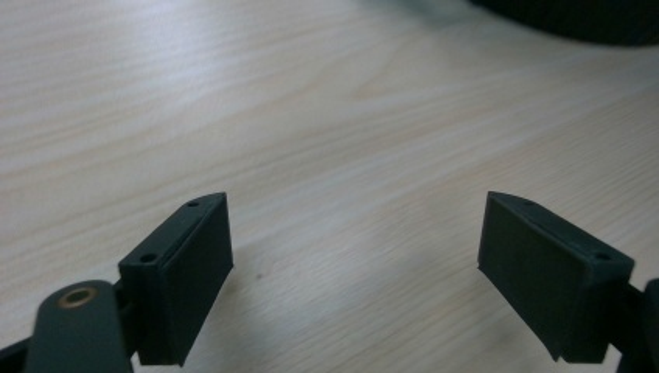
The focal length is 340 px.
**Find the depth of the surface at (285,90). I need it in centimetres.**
Relative to the camera, the surface at (285,90) sits at a depth of 15.6 centimetres.

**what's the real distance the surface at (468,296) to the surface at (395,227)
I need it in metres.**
As the crow flies, the surface at (468,296) to the surface at (395,227) is 0.033 metres.

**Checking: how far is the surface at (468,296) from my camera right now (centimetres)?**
Along the camera's viewing axis, the surface at (468,296) is 11.4 centimetres out.

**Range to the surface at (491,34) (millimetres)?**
In camera coordinates, the surface at (491,34) has a depth of 191 millimetres.

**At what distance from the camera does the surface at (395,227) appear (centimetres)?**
Looking through the camera, the surface at (395,227) is about 12.5 centimetres away.

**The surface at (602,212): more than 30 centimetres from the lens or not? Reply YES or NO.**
NO

